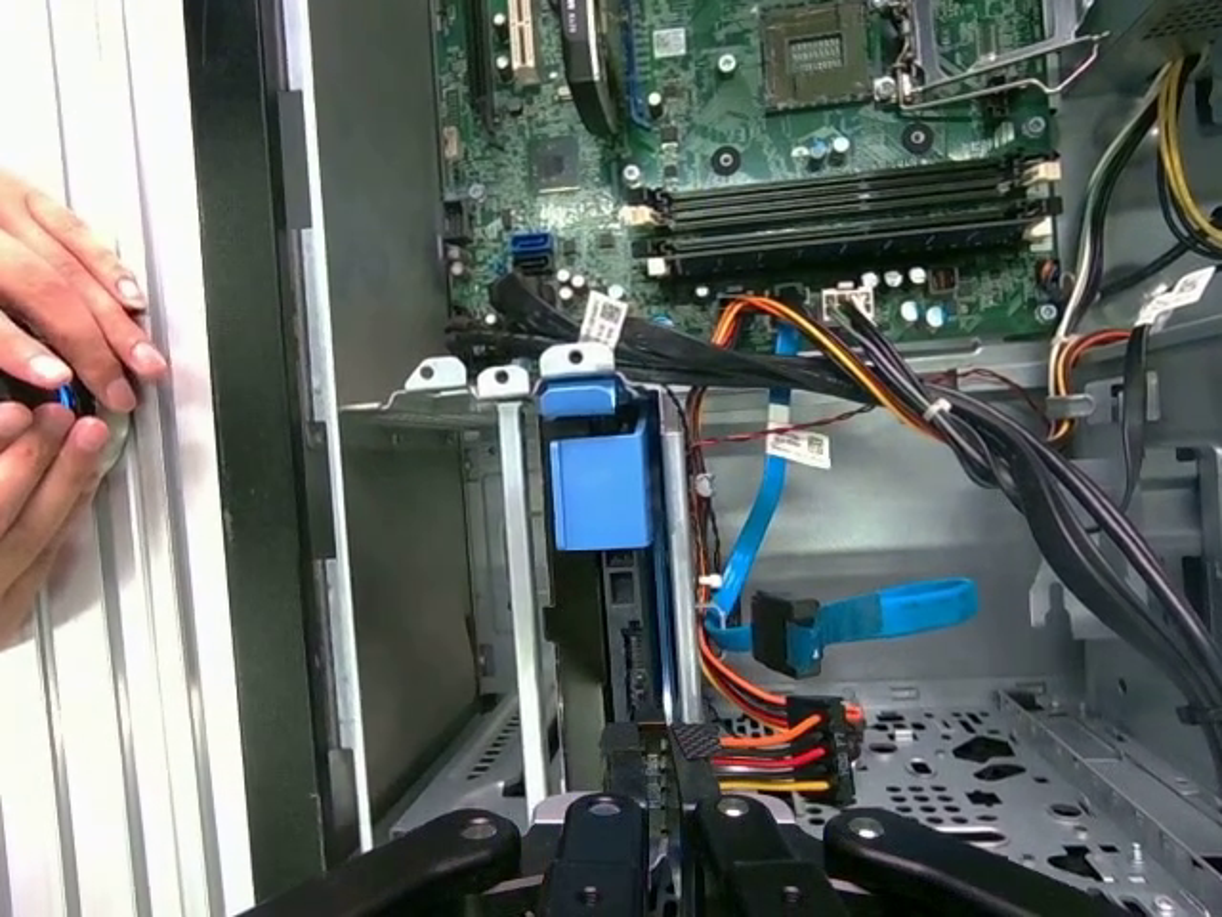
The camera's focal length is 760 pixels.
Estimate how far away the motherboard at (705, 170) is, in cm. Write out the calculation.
Physical size ≈ 24.0 cm
Endpoints: (443, 170), (1056, 170)
Size in the image = 1056 − 443 = 613 px
Distance from the camera = focal length × physical size ÷ size in the image = 760 × 24.0 ÷ 613 = 29.8 cm
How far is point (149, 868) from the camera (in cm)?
37.3
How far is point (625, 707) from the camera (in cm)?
18.1
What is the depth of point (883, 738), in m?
0.285
